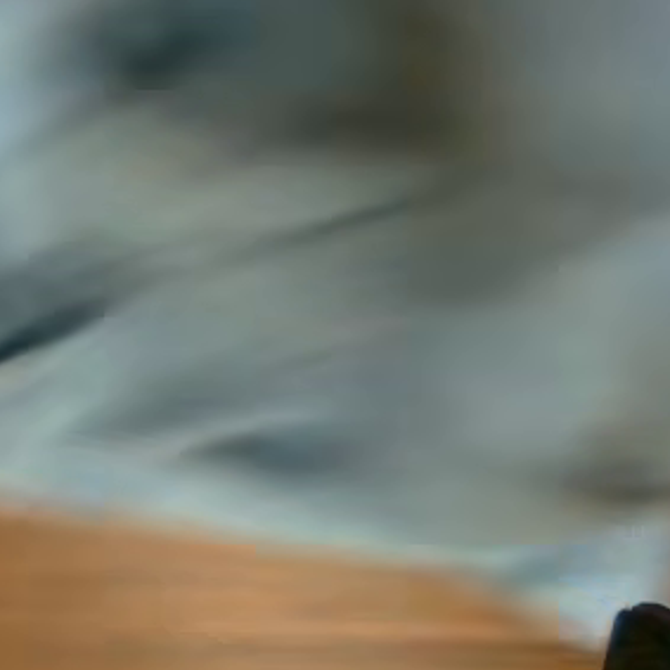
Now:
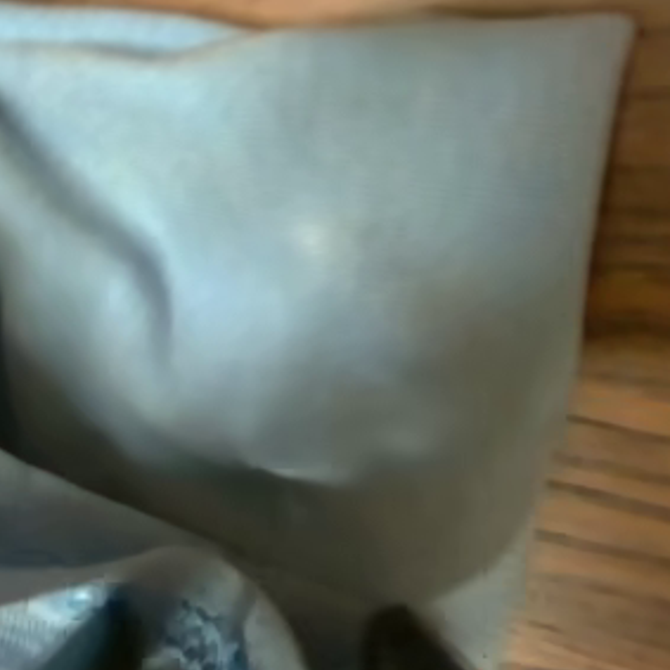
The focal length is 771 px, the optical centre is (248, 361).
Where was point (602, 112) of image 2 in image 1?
out of view
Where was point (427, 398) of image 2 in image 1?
out of view
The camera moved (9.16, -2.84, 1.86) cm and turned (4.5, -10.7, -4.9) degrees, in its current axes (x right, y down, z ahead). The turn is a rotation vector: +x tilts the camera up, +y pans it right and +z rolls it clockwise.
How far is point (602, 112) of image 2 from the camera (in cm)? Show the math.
Same point in image 1: out of view, so can't triangulate
Depth ≈ 10.1 cm
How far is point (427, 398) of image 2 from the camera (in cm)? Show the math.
Same point in image 1: out of view, so can't triangulate
Depth ≈ 12.0 cm
